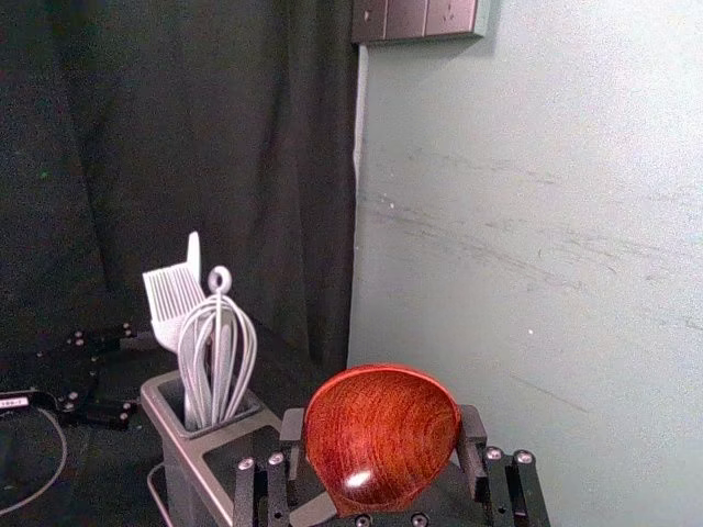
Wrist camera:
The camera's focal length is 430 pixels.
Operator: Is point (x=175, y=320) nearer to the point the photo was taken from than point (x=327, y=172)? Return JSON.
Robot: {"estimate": true}
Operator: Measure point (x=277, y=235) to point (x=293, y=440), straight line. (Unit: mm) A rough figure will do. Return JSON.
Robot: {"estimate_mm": 798}
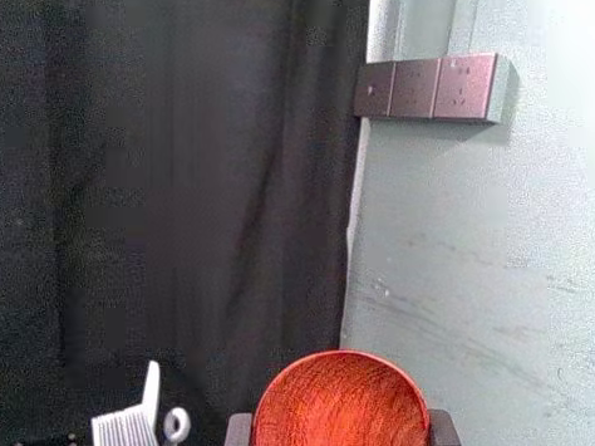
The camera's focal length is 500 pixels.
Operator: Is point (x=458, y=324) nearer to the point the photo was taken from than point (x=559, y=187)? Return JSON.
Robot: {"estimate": false}
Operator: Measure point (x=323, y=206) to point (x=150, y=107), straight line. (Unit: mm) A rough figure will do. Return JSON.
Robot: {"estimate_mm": 335}
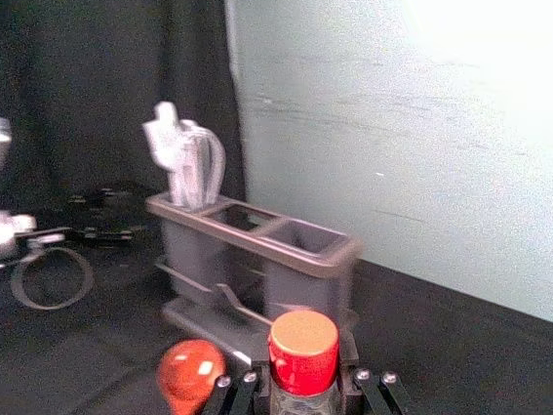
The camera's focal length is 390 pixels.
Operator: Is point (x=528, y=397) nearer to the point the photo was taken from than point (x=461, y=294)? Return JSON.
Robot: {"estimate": true}
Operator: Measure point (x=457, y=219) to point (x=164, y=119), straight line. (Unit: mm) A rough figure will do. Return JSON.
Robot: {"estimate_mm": 655}
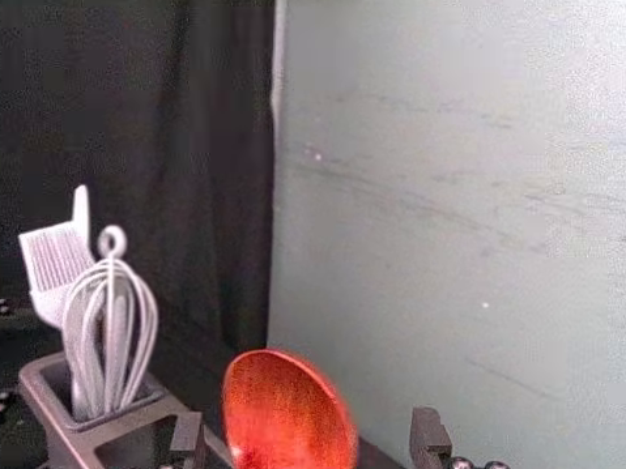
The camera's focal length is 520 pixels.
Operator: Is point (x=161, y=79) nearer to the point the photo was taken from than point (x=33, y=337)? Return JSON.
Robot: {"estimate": false}
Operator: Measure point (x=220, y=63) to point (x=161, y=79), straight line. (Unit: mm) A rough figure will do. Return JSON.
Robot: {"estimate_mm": 100}
